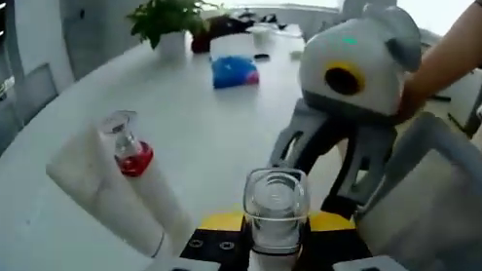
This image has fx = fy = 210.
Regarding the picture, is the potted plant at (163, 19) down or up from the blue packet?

Up

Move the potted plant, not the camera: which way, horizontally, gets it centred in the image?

Right

